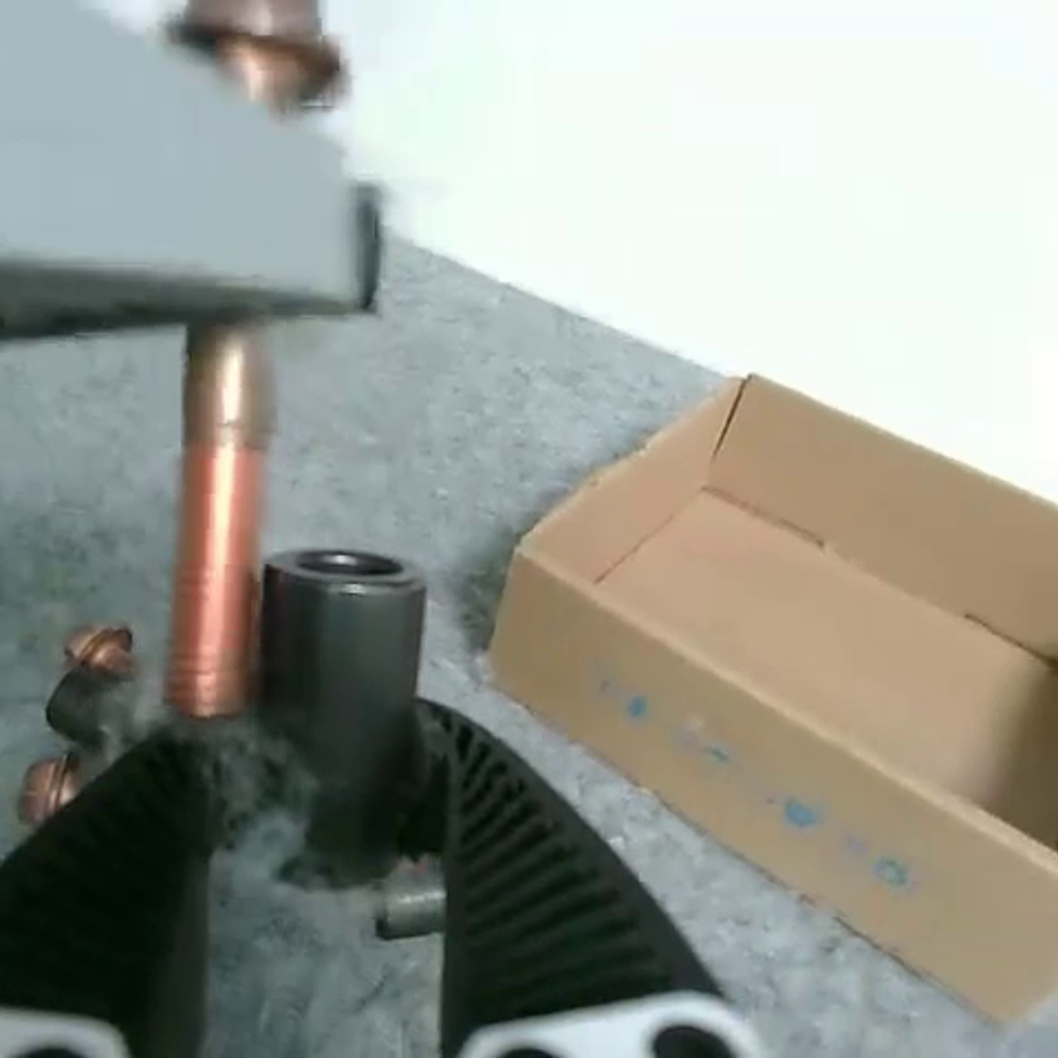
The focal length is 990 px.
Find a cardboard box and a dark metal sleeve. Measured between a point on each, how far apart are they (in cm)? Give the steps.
Cardboard box: at (785, 616), depth: about 35.1 cm
Dark metal sleeve: at (344, 611), depth: about 10.9 cm
Gap in the image plane: about 14.7 cm
Depth gap = 35.1 - 10.9 = 24.2 cm
Straight-line distance = sqrt(gap in the image plane^2 + depth gap^2) = sqrt(14.7^2 + 24.2^2) = 28.3 cm
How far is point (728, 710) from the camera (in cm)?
24.2
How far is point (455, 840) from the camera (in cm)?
10.3
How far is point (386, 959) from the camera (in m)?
0.229
